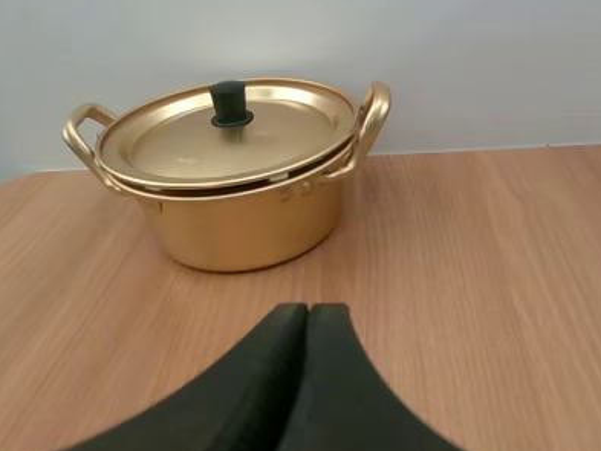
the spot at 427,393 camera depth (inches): 11.2
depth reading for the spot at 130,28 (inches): 18.3
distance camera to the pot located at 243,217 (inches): 13.6
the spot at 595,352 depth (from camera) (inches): 11.3
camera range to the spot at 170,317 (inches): 14.1
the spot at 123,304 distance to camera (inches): 14.7
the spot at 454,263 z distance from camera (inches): 14.3
